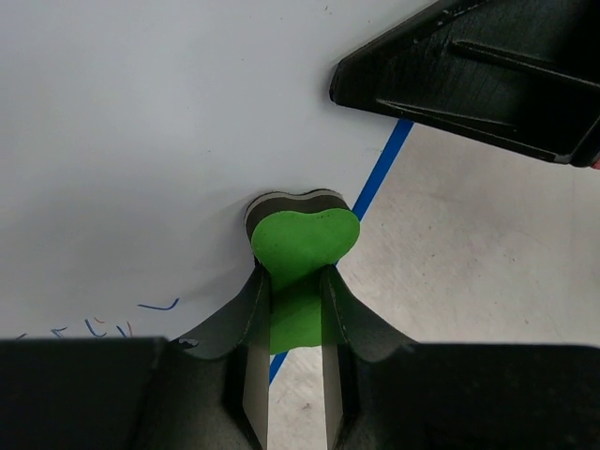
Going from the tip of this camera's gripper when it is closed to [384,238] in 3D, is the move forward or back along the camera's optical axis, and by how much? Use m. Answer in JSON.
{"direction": "forward", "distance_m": 0.154}

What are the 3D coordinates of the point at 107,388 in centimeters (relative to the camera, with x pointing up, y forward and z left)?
(-1.4, 3.1, 1.7)

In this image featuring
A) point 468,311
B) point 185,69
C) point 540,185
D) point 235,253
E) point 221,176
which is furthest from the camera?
point 540,185

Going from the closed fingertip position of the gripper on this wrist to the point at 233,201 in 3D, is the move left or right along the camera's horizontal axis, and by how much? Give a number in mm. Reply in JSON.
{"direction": "left", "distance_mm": 24}

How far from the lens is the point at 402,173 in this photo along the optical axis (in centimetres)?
31.3

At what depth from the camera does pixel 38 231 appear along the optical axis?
0.427 ft

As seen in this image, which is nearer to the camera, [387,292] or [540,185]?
[387,292]

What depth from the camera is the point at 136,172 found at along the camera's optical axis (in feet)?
0.401

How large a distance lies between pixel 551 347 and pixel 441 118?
0.095 meters

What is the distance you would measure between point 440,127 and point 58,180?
0.126m

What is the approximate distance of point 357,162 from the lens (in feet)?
0.444

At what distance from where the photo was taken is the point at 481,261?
0.334 m

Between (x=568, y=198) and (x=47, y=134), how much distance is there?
0.441m

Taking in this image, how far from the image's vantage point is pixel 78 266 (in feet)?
0.464

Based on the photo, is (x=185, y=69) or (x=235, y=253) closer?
(x=185, y=69)

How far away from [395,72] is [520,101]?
0.043 meters

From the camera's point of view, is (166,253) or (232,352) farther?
(166,253)

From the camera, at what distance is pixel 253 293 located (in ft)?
0.363

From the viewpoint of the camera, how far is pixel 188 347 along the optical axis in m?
0.071

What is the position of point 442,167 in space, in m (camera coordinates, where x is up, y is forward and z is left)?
(0.057, 0.327, -0.125)

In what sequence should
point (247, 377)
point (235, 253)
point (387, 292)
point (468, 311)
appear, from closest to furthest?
point (247, 377)
point (235, 253)
point (387, 292)
point (468, 311)

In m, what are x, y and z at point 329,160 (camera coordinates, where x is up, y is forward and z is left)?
(0.025, 0.133, -0.010)

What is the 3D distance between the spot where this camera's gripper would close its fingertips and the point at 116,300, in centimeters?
7.8

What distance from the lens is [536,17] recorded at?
10.0 cm

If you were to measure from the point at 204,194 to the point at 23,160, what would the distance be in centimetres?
5.6

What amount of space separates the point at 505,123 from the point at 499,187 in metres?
0.257

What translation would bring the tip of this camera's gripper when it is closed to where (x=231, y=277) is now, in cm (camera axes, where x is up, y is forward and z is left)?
(-0.3, 1.0, 2.9)
